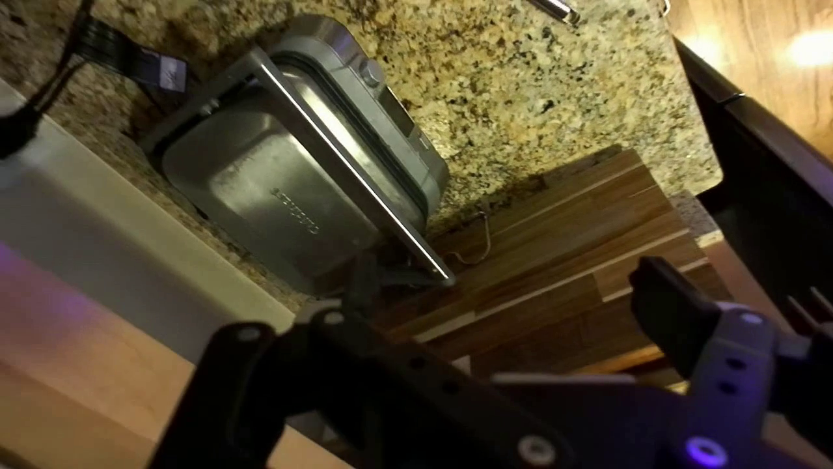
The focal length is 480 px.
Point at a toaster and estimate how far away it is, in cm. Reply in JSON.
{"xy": [296, 152], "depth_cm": 53.2}
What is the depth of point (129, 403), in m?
0.211
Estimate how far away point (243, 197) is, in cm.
58.1
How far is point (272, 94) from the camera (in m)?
0.477
